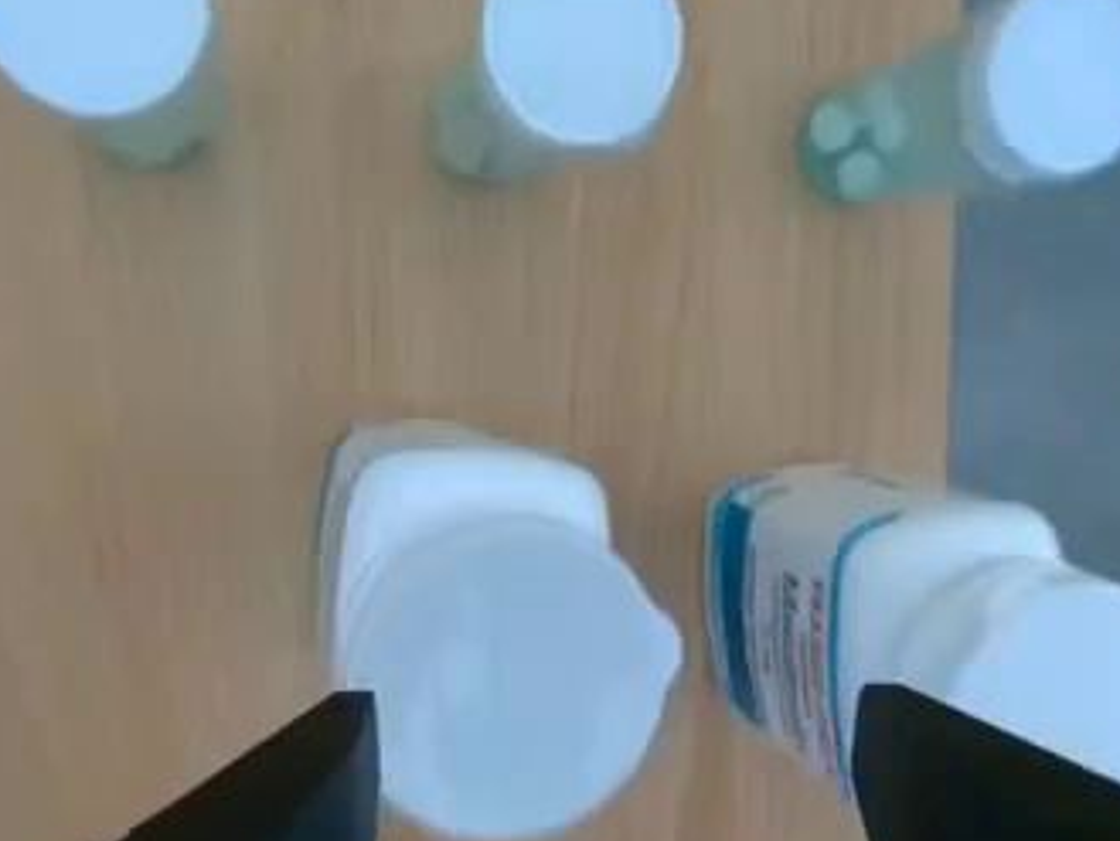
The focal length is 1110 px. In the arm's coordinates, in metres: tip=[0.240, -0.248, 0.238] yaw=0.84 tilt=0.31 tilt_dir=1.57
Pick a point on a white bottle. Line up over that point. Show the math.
White bottle: at (485, 652)
Spot straight below the gripper: (574, 714)
Offset right in the image ≈ -0.009 m
Offset up in the image ≈ 0.008 m
Image right, in the arm's axes = (cos(yaw), sin(yaw)) = (cos(0.84), sin(0.84)) = (0.667, 0.745)
Image up, in the arm's axes = (-sin(yaw), cos(yaw)) = (-0.745, 0.667)
Move = offset right * image right + offset up * image up = -0.009 * (0.667, 0.745) + 0.008 * (-0.745, 0.667) = (-0.012, -0.001) m
Target = tip + move = (0.240, -0.248) + (-0.012, -0.001) = (0.228, -0.249) m
Distance to move = sqrt((-0.012)^2 + (-0.001)^2) = 0.012 m
Already lined up (within 0.02 m)? 0.012 < 0.02, so yes
